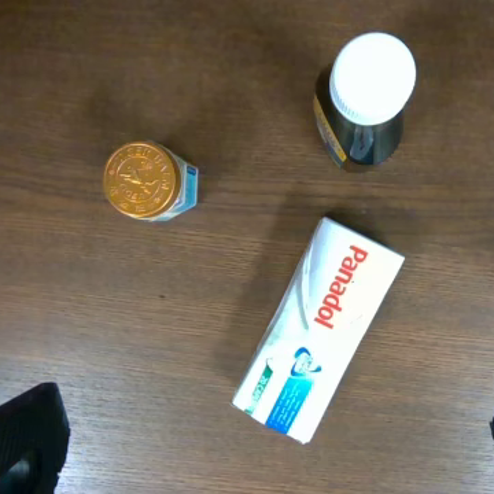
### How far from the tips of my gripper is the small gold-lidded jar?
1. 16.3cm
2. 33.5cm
1. 16.3cm

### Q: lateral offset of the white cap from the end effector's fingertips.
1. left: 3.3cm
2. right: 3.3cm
2. right: 3.3cm

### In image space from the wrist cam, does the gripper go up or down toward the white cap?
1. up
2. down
1. up

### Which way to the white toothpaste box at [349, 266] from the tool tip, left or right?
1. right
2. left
1. right

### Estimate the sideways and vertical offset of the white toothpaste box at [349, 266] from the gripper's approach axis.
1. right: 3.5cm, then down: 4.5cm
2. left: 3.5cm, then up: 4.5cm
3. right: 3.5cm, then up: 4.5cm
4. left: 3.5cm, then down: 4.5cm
1. right: 3.5cm, then down: 4.5cm

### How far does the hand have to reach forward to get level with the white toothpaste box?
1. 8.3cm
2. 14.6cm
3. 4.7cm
2. 14.6cm

